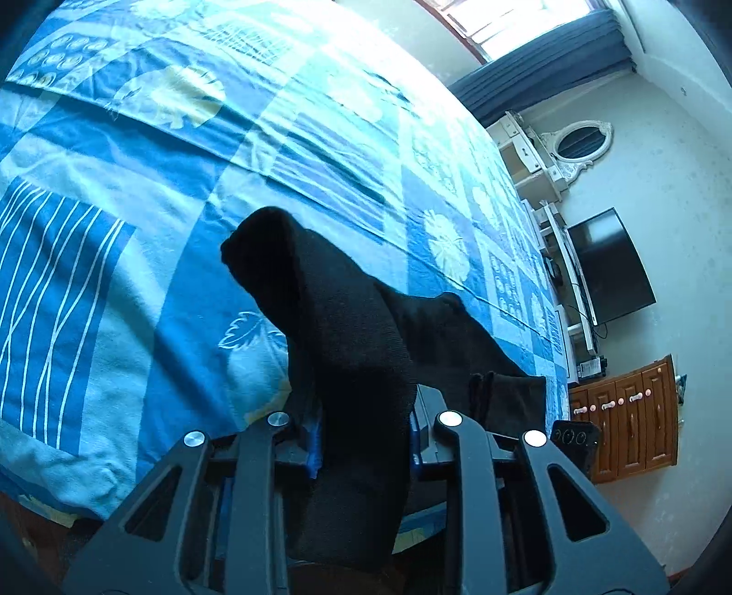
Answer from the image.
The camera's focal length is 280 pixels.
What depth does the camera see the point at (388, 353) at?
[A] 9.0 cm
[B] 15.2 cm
[A] 9.0 cm
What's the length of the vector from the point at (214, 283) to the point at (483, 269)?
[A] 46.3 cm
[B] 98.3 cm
[A] 46.3 cm
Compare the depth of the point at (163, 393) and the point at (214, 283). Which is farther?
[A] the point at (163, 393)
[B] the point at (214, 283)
[B] the point at (214, 283)
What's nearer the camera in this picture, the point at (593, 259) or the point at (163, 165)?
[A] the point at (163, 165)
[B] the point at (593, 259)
[A] the point at (163, 165)
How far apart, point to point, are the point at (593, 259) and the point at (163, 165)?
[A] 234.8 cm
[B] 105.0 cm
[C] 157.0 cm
[A] 234.8 cm
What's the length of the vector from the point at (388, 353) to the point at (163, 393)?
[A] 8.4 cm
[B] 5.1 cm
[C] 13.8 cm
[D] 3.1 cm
[C] 13.8 cm
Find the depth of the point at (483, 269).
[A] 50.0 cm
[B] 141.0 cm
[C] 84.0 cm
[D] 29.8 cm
[A] 50.0 cm
